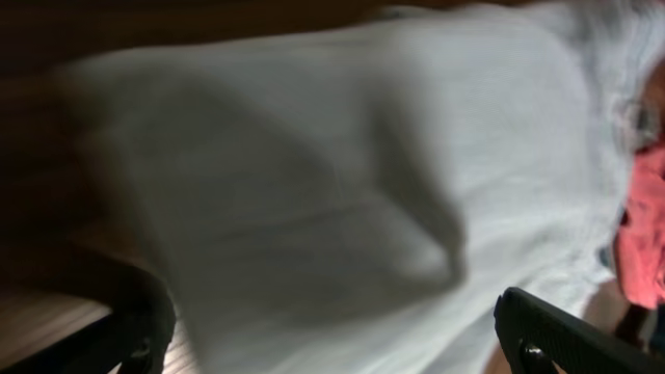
<question>If the gripper were to line up with the cloth @ (372, 169), would it shift left or right? Answer in a sentence.</question>
<answer>To center on the cloth @ (372, 169), the arm must translate right.</answer>
<question>How far forward is the cloth @ (372, 169), measured from the fingertips along where the gripper points? A rough figure will do. Answer in a sentence.</question>
<answer>Counting only the direction the gripper points, the cloth @ (372, 169) is ahead of the jaw tips by 2 inches.</answer>
